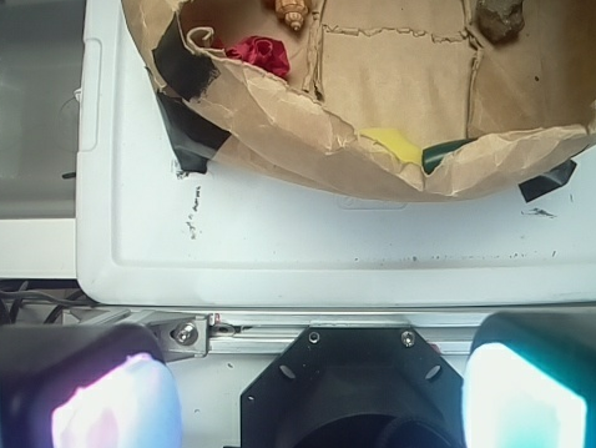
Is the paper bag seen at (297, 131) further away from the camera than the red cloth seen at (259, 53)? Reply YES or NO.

NO

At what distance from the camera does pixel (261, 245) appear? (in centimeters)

27.9 cm

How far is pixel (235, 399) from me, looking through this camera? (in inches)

11.1 in

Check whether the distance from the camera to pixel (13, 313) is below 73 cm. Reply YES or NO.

YES

